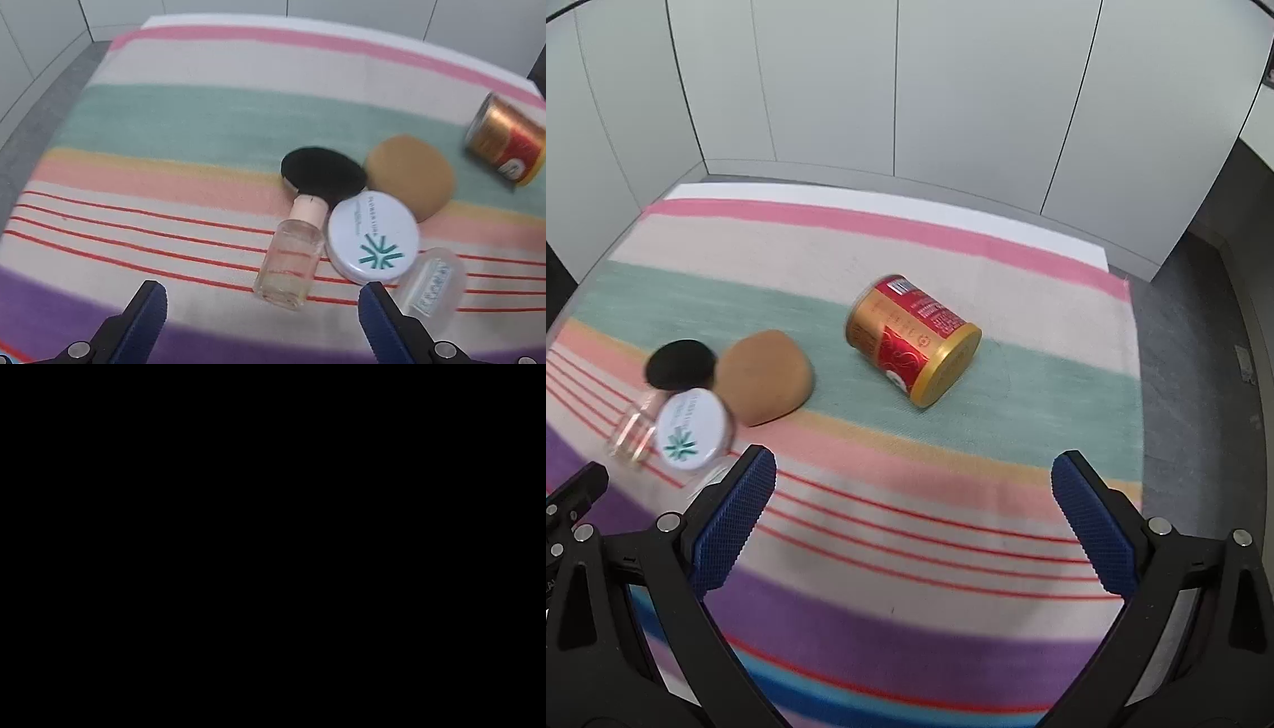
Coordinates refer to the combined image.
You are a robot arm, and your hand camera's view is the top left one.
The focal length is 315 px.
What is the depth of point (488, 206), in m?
0.198
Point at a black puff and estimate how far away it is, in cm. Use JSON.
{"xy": [323, 170], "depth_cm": 19.5}
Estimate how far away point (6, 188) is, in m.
0.767
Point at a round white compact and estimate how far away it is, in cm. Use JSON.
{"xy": [373, 237], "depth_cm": 16.9}
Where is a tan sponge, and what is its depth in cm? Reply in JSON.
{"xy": [411, 176], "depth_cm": 19.3}
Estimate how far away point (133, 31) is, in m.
0.323
